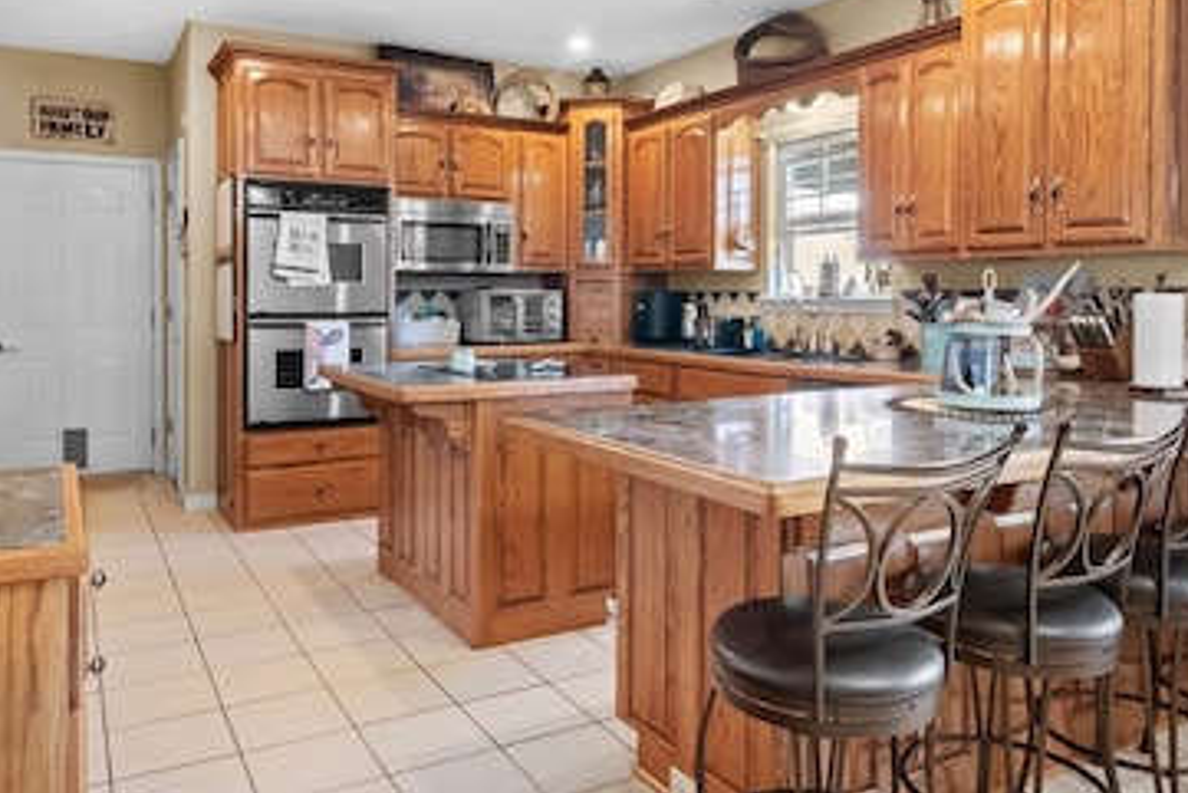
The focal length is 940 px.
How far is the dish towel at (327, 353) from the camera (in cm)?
514.5
